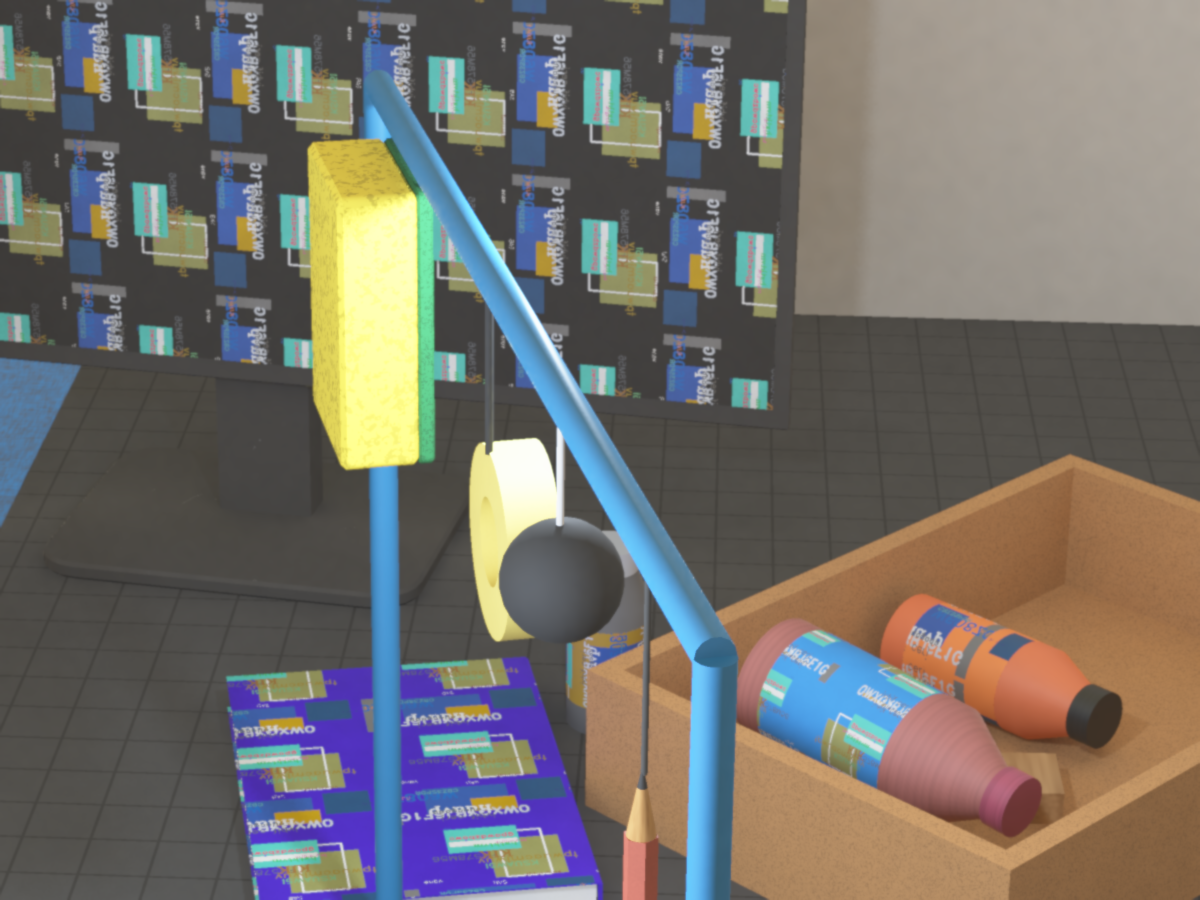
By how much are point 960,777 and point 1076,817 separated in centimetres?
6.6

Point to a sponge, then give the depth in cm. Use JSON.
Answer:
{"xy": [371, 303], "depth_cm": 121.8}

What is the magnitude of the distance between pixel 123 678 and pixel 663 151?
401mm

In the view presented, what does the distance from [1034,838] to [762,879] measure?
0.495 ft

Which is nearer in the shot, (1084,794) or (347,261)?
(347,261)

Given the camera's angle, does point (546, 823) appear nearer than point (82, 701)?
Yes

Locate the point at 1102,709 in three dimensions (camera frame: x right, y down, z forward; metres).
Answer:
(0.252, 0.130, 1.646)

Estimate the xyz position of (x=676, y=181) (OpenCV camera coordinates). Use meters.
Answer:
(0.041, -0.144, 1.766)

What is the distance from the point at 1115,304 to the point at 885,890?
2.729 feet

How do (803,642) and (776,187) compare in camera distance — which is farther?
(776,187)

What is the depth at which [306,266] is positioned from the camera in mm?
1829

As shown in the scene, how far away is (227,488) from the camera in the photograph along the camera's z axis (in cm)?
190.6

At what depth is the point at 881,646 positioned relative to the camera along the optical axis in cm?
171.5

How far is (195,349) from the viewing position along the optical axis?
1864 millimetres

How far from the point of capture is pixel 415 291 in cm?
122.1

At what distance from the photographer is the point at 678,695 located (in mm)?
1627

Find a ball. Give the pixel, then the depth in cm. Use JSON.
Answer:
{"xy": [561, 580], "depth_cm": 101.6}

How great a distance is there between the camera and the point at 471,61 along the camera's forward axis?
1763 mm

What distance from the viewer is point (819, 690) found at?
1549 millimetres
